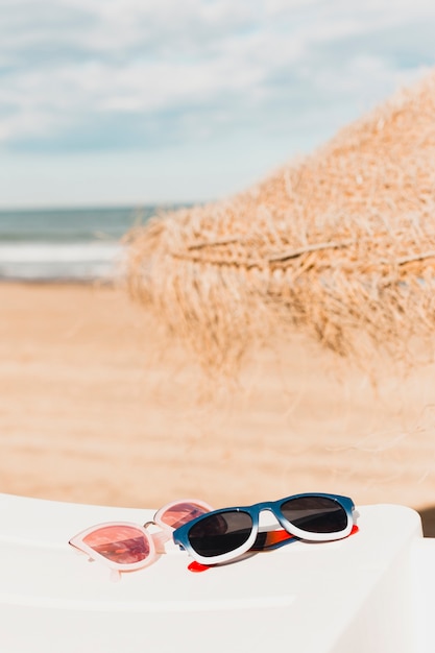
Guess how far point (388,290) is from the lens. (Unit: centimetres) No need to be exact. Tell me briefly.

Along the camera's viewing axis, point (388,290) is 112cm out.

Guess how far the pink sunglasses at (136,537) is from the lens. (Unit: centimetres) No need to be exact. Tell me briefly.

Along the camera's viewing axis, the pink sunglasses at (136,537) is 85cm out.

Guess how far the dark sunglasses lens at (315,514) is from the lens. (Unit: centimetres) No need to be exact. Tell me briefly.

Along the camera's viewing axis, the dark sunglasses lens at (315,514) is 85cm out.

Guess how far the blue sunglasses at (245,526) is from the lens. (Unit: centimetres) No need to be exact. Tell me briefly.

Along the camera's viewing axis, the blue sunglasses at (245,526) is 84cm out.

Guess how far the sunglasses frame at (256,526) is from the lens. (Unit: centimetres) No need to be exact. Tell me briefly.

Along the camera's viewing axis, the sunglasses frame at (256,526) is 84cm out.

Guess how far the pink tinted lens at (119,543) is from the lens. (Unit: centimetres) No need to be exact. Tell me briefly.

Along the camera's viewing axis, the pink tinted lens at (119,543) is 84cm out.

